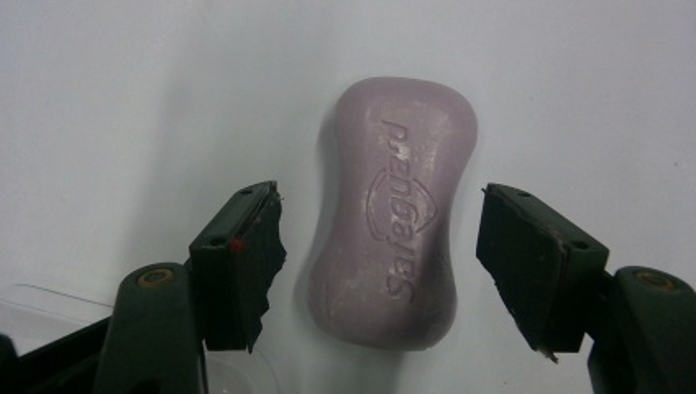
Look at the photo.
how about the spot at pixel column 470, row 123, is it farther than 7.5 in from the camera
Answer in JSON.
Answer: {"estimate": false}
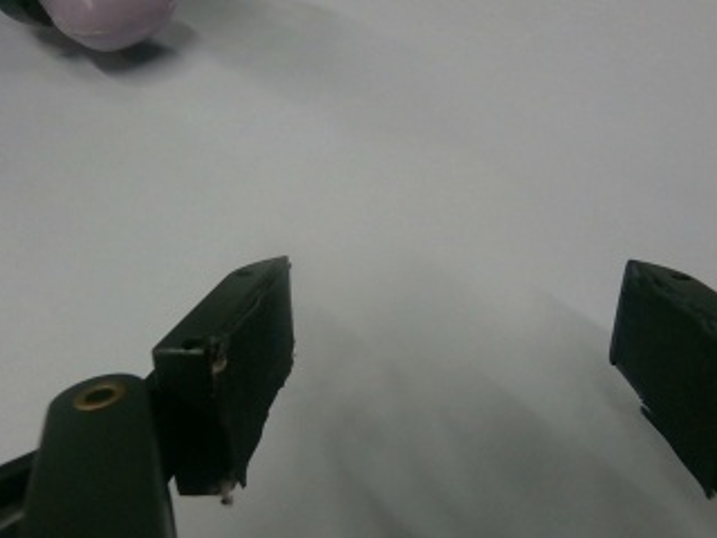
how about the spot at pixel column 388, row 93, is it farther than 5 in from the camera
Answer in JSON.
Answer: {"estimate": true}
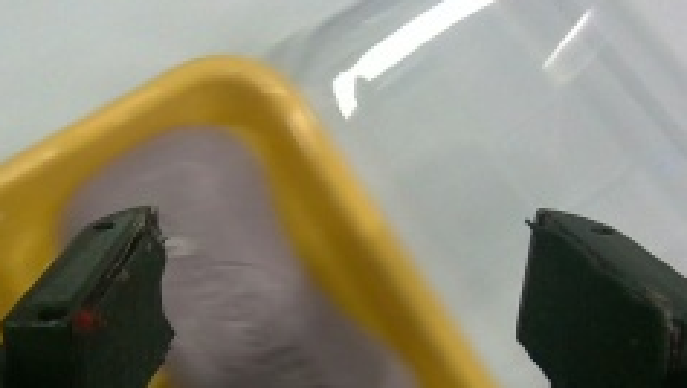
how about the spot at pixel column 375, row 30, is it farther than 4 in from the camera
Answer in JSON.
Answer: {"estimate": true}
